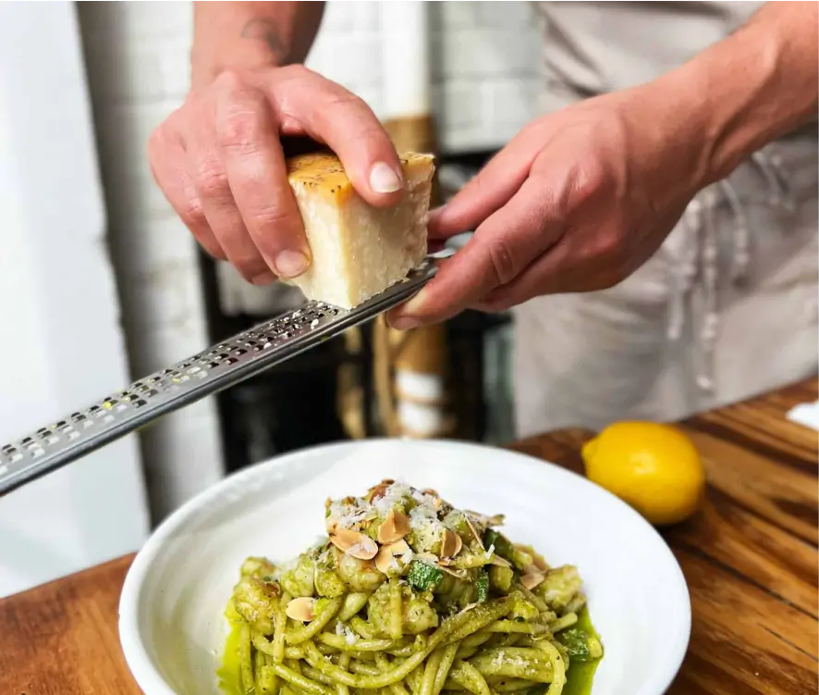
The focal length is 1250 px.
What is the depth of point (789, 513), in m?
0.738
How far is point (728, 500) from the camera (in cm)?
75.2
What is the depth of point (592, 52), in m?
0.933
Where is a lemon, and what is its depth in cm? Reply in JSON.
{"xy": [648, 469], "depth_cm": 69.7}
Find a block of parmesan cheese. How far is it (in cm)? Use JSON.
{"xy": [358, 229], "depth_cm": 61.4}
